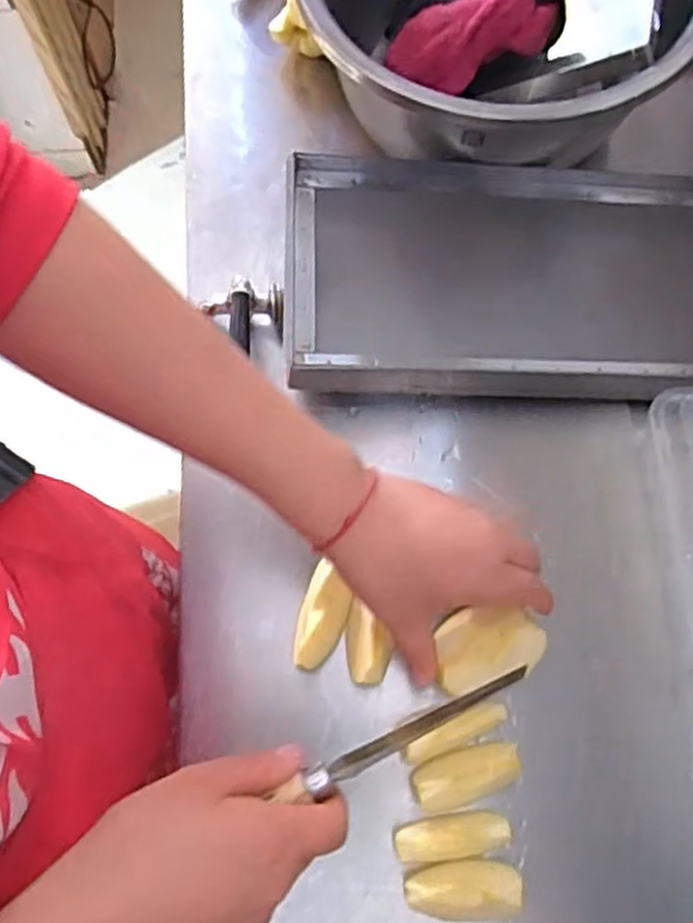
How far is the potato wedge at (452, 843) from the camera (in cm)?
41.4
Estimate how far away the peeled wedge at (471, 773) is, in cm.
42.4
